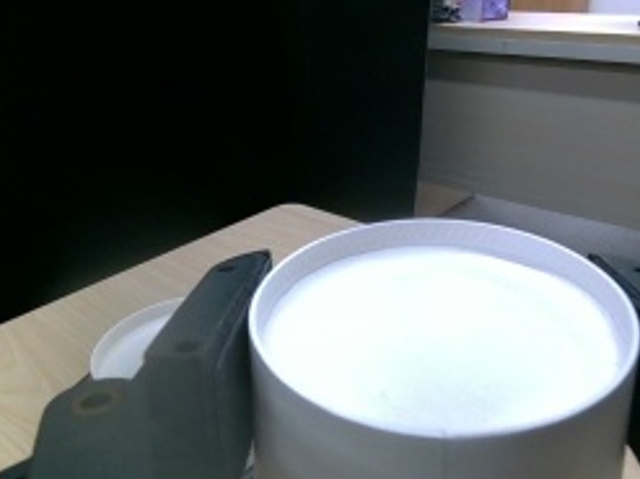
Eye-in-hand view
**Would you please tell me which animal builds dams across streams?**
The beaver

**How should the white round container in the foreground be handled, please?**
Gently, keeping it upright

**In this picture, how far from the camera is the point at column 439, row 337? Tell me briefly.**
It's 0.08 m away.

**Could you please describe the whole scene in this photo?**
A white round container with a raised rim is in the foreground, with dark gripper fingers on either side of it. Behind it are a light wood-coloured table and another white round object, partly hidden by the left finger. A large black area fills the upper left, and a pale ledge with some items on it is at the upper right.

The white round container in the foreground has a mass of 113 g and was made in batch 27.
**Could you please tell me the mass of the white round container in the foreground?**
The white round container has a mass of 113 g.

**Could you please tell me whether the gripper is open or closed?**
The gripper is open, with its fingers on either side of the white container.

